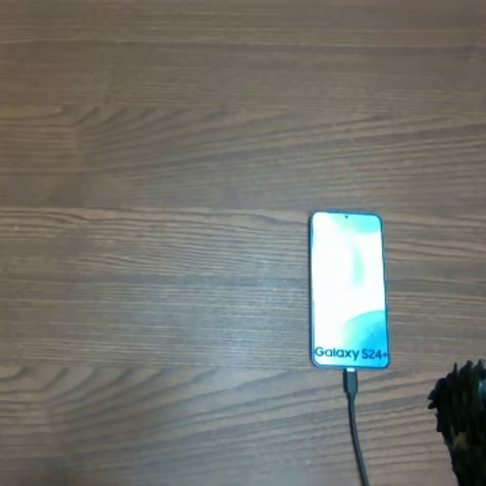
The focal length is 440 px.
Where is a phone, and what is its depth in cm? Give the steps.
Location: (347, 251)
Endpoints: (348, 212), (350, 367)
Size in the image = √((350 - 348)² + (367 - 212)²) = 155 px
True size ≈ 15.9 cm
Depth = focal length × true size / size in the image = 440 × 15.9 / 155 = 45.1 cm
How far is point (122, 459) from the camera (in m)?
0.401
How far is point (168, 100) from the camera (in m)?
0.504
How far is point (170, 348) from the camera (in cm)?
42.9
